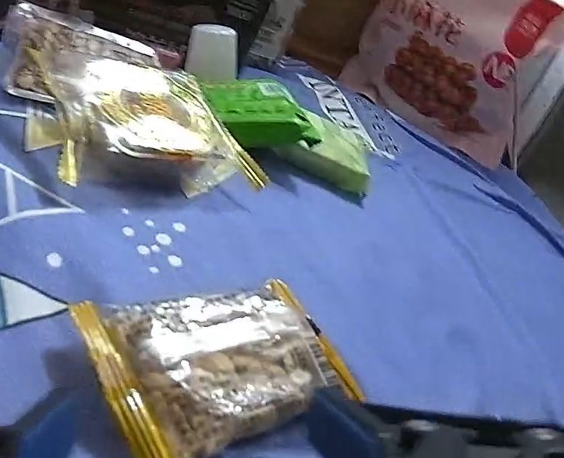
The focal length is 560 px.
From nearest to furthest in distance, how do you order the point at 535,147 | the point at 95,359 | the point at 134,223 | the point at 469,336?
the point at 95,359
the point at 134,223
the point at 469,336
the point at 535,147

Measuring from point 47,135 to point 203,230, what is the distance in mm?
92

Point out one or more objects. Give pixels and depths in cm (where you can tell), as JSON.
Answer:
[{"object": "blue cloth", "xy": [411, 279], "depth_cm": 32.0}, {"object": "pink snack bag", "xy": [456, 48], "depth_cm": 57.8}, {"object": "bagged mooncake", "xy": [143, 123], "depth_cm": 25.7}, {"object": "clear nut packet", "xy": [210, 369]}]

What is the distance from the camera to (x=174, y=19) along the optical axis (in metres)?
0.38

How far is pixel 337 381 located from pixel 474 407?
0.331 feet

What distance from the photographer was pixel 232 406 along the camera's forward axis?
0.16 meters

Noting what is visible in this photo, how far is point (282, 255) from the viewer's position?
0.27 meters

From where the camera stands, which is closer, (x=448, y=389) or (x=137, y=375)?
(x=137, y=375)

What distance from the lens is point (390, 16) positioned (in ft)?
1.99

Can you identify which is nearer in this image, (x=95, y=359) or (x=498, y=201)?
(x=95, y=359)

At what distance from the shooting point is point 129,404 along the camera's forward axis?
0.15 m

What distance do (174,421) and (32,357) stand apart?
0.05 m

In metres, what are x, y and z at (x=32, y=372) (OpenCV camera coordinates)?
(-0.075, 0.043, 0.152)

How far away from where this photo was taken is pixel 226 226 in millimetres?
270

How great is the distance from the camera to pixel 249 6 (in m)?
0.40

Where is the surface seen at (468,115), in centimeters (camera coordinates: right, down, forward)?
(21.7, -13.2, 60.8)

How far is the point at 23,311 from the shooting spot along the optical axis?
0.17 metres

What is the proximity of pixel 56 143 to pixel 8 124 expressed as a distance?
2.7cm
